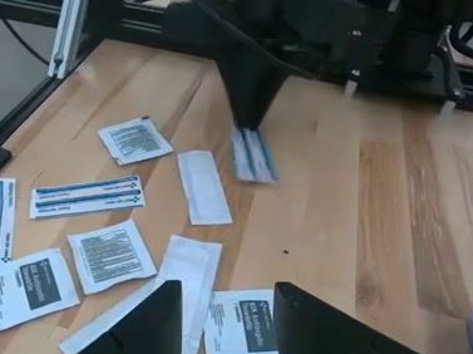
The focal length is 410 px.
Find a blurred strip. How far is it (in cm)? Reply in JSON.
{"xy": [252, 158], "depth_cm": 37.7}
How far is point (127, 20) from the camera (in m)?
0.511
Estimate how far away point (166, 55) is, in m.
0.496
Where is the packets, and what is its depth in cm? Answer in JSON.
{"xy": [112, 256], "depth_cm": 29.4}
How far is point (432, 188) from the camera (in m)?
0.368
